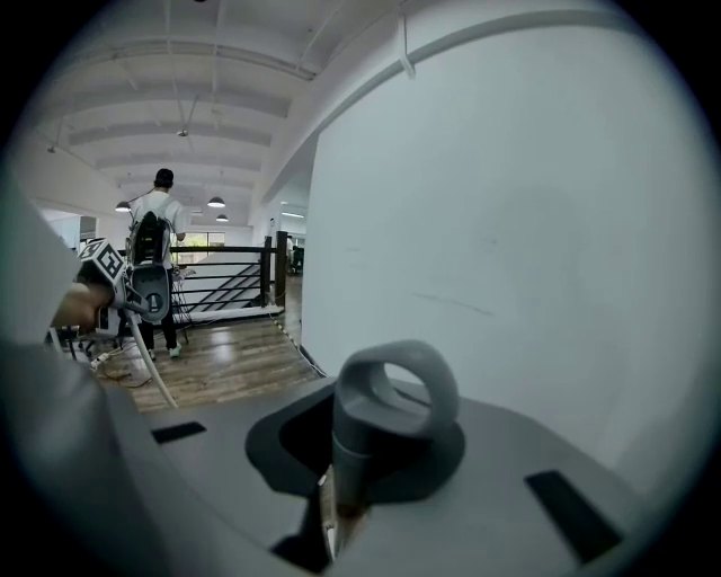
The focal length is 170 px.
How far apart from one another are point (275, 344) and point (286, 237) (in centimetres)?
153.6

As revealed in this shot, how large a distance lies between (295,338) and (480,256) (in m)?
1.905

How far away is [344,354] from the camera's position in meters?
0.994

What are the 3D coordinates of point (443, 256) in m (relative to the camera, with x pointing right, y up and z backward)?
(0.268, 0.109, -0.524)

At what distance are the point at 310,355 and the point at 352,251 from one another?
40.51 inches

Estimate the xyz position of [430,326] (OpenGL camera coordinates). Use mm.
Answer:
(243, -129, -566)

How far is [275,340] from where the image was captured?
1.729m

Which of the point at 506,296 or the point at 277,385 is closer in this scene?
the point at 506,296

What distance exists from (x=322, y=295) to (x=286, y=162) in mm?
1936

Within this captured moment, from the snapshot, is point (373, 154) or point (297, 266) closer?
point (373, 154)

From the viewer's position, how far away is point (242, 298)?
7.710ft

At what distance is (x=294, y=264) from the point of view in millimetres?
5431

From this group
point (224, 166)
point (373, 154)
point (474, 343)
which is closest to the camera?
point (474, 343)

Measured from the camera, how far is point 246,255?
222.8 centimetres

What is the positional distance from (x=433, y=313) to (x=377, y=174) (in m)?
0.681

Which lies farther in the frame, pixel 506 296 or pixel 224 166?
pixel 224 166

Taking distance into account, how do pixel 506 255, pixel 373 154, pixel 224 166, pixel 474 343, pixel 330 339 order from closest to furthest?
pixel 506 255 → pixel 474 343 → pixel 373 154 → pixel 330 339 → pixel 224 166

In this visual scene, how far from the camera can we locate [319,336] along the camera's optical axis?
124.7 centimetres

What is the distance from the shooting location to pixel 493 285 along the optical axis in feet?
1.342

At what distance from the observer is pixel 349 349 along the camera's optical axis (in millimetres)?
946

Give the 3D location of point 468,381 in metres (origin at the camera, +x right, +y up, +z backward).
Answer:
(0.343, -0.297, -0.458)

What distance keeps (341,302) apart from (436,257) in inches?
23.86

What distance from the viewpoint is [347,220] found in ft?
3.018
